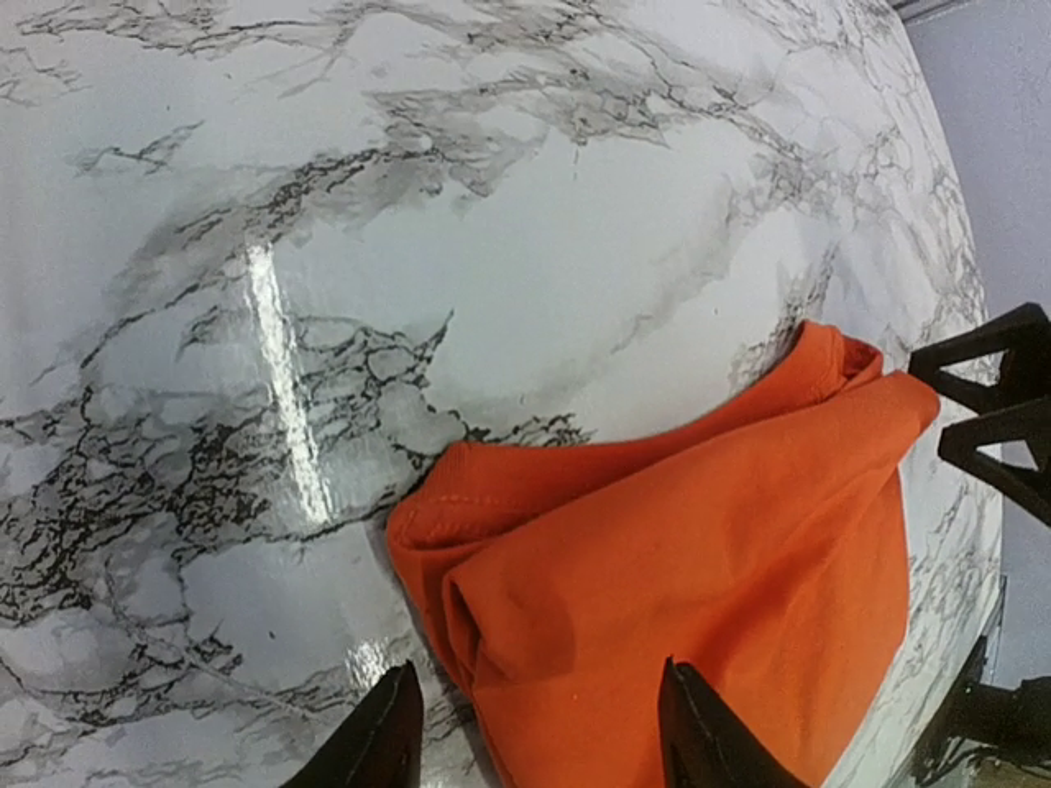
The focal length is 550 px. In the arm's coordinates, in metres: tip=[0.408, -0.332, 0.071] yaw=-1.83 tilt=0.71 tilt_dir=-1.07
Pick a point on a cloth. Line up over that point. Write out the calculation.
Cloth: at (731, 542)
Going straight down, the gripper lands at: (449, 624)
Error right in the picture: about 0.081 m
Error up in the picture: about 0.013 m
Picture right, in the arm's axes = (cos(yaw), sin(yaw)) = (cos(-1.83), sin(-1.83)) = (-0.256, -0.967)
Picture up, in the arm's axes = (-sin(yaw), cos(yaw)) = (0.967, -0.256)
Move = error right * picture right + error up * picture up = 0.081 * (-0.256, -0.967) + 0.013 * (0.967, -0.256) = (-0.008, -0.082) m
New position = tip + move = (0.408, -0.332) + (-0.008, -0.082) = (0.400, -0.414) m
Distance to move = sqrt((-0.008)^2 + (-0.082)^2) = 0.082 m
Lined up before the move (within 0.02 m)? 0.082 >= 0.02, so no
